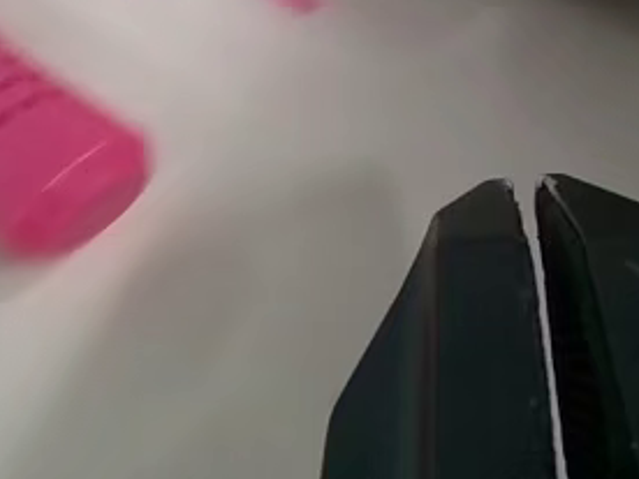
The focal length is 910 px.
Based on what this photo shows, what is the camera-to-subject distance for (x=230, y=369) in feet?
0.405

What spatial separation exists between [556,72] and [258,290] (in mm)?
60

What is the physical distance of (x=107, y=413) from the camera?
121 millimetres

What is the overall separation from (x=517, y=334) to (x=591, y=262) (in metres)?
0.010

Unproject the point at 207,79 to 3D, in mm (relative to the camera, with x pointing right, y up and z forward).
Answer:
(-17, 25, 142)

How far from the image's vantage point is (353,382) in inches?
2.79

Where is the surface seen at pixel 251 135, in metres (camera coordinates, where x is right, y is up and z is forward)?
(-0.010, 0.016, 0.138)

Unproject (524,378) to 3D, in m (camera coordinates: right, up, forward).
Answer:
(0.014, -0.010, 0.063)

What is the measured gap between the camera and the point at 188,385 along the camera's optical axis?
0.402ft

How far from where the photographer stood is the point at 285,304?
127 millimetres

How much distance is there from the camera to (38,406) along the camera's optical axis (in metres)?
0.121

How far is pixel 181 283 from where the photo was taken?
128mm

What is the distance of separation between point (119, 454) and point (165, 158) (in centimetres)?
4.1

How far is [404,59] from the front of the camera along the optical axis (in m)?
0.145

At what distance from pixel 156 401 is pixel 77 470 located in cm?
1.2

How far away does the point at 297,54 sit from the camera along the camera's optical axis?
0.474ft

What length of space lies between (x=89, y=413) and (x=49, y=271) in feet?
0.065
